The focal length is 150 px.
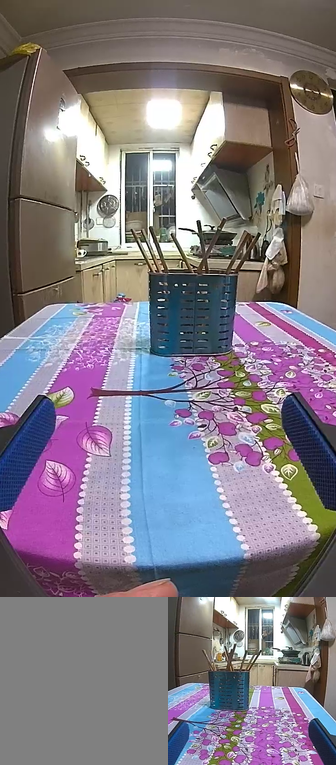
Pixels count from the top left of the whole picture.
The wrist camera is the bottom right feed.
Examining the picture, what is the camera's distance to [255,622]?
146.21 inches

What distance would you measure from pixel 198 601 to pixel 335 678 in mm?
1668

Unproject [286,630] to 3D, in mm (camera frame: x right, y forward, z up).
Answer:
(751, 2922, 1076)

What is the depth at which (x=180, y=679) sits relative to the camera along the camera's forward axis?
3.425 feet

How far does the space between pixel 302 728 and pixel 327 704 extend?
141.2 centimetres

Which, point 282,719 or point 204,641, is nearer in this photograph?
point 282,719

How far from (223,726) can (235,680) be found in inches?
6.32

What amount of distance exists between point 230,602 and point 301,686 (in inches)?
90.07

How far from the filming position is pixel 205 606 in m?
1.271

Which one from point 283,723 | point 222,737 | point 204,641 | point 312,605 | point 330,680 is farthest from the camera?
point 312,605

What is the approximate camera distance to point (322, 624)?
4.730 feet

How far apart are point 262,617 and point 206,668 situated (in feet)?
9.354

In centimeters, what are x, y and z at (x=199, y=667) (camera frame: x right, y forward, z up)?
(-49.4, 129.4, 12.4)

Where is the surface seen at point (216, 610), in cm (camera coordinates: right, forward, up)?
(-56.9, 212.6, 114.6)

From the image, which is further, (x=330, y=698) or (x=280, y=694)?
(x=330, y=698)

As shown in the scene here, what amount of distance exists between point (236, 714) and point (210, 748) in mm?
204

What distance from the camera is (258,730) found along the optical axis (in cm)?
37.0

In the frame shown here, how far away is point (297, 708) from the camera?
52.9 centimetres

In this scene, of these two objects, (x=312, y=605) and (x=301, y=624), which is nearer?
(x=312, y=605)

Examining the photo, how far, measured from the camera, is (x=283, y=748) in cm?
28.9

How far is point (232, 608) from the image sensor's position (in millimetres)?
2958

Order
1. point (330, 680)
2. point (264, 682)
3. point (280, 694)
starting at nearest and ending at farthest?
point (280, 694)
point (330, 680)
point (264, 682)

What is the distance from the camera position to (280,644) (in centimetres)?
363.4
